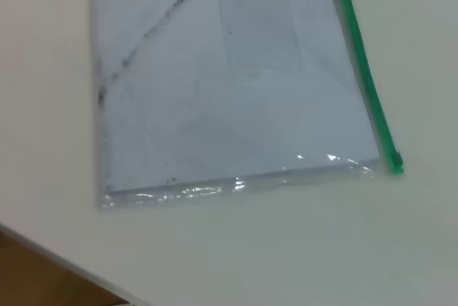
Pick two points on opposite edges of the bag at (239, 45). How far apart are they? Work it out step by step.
Real span ≈ 21.9 cm
Opposite edges: (93, 67), (342, 31)
Apparent span = √((342 − 93)² + (67 − 31)²) = 252 px
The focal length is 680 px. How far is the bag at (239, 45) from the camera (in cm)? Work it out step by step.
Distance from the camera = focal length × real span ÷ apparent span = 680 × 21.9 ÷ 252 = 59.1 cm
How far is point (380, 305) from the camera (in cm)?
49.1
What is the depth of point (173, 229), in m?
0.507
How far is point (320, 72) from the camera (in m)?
0.597
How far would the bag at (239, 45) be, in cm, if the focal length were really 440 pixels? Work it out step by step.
Distance from the camera = focal length × real span ÷ apparent span = 440 × 21.9 ÷ 252 = 38.2 cm
